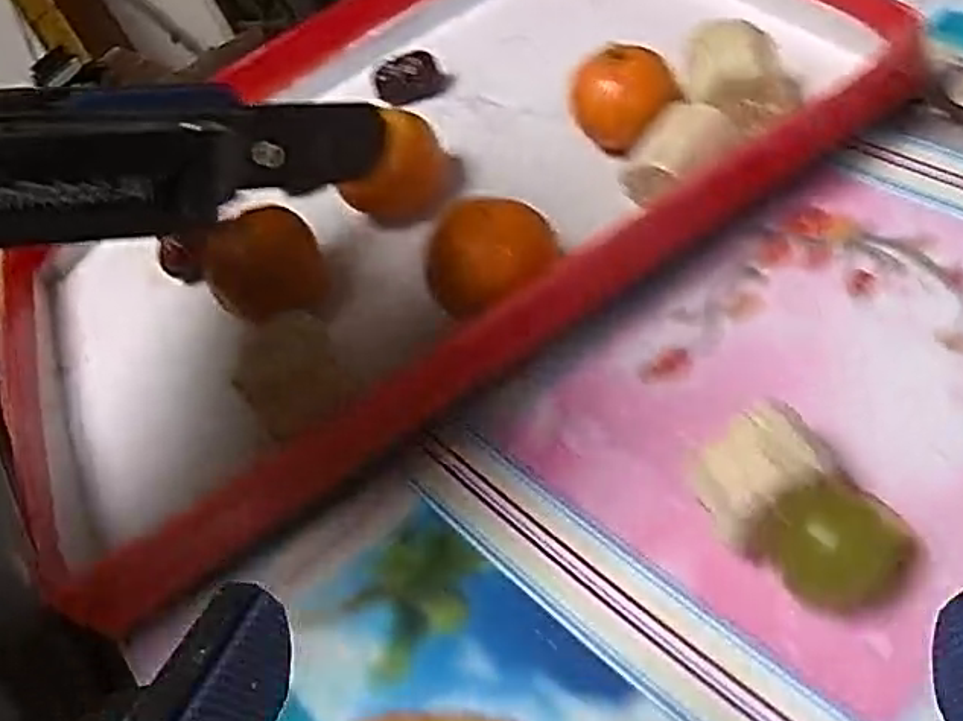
Input: Now determine: the green fruit @ x=829, y=542 or the orange @ x=492, y=247, which is farther from the camera? Answer in JSON.
Output: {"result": "orange"}
Input: Let's figure out how wide the orange @ x=492, y=247 is. Give it in millimetres. A rough figure will do. Answer in JSON.
Output: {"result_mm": 35}
Input: What distance is there between the orange @ x=492, y=247 and the green fruit @ x=829, y=542, in millimetres? A rough figure will do. Answer in JSON.
Output: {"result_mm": 117}
